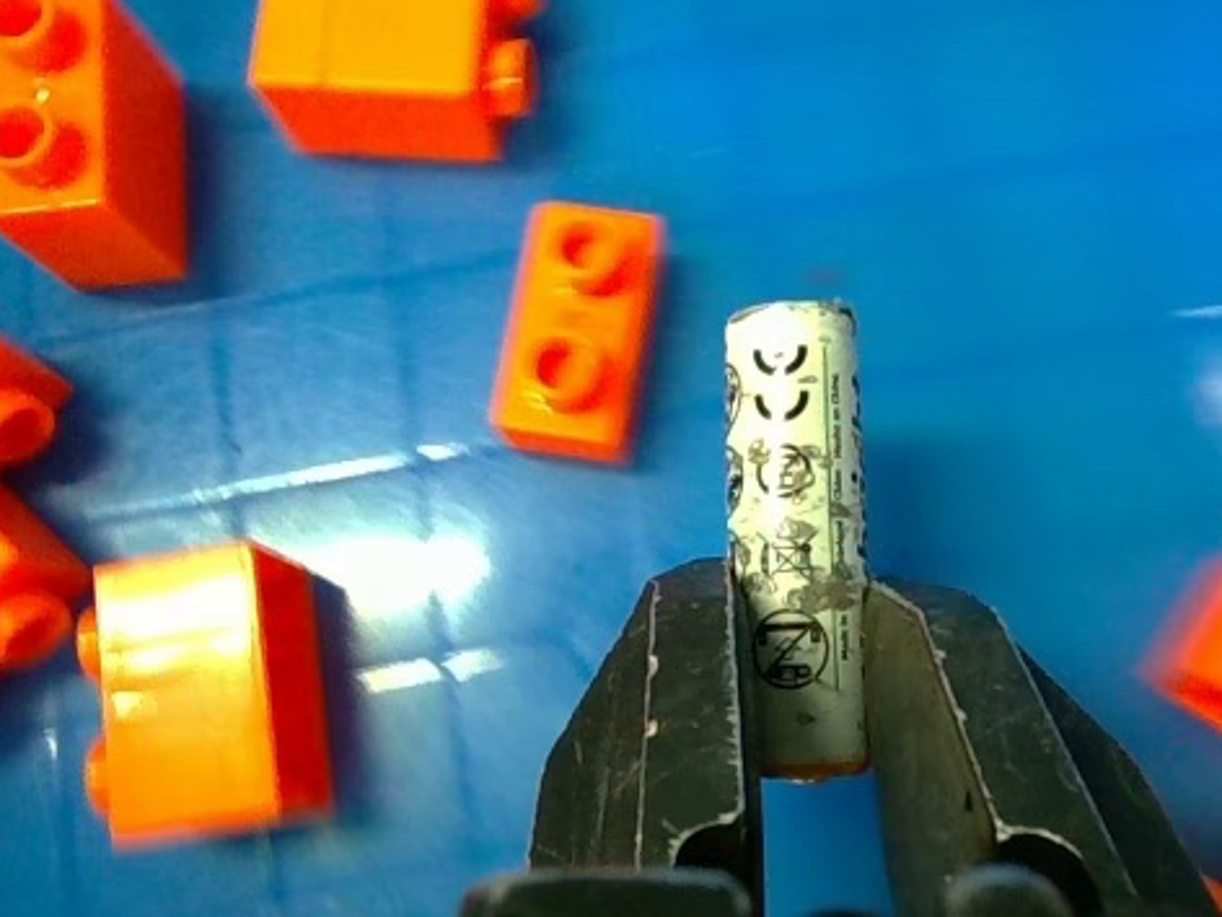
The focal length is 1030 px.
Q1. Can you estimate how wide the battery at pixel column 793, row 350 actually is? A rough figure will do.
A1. About 14 millimeters

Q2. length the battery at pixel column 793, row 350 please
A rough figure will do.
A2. About 51 millimeters

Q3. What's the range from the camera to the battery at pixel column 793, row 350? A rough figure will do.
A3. About 109 millimeters

